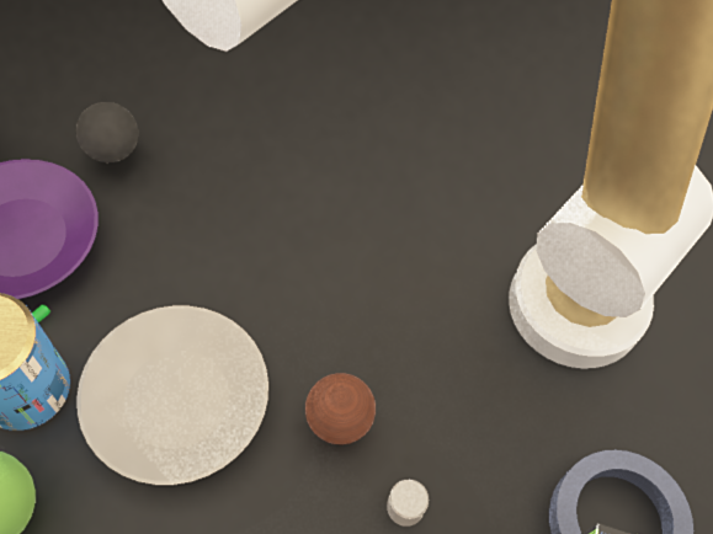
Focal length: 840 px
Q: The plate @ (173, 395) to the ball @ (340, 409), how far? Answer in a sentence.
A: The 3D distance between the plate @ (173, 395) and the ball @ (340, 409) comes to 15.0 cm.
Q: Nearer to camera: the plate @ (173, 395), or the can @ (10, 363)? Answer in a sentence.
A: Of the plate @ (173, 395) and the can @ (10, 363), the one in front from the camera's view is the can.
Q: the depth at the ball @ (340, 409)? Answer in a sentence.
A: In this image, the depth of the ball @ (340, 409) is roughly 64.8 cm.
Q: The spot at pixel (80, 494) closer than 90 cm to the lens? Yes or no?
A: yes
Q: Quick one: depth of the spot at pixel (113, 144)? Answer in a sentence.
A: The spot at pixel (113, 144) has a depth from the camera of 77.4 cm.
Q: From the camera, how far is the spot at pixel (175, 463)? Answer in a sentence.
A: Along the camera's viewing axis, the spot at pixel (175, 463) is 66.5 cm out.
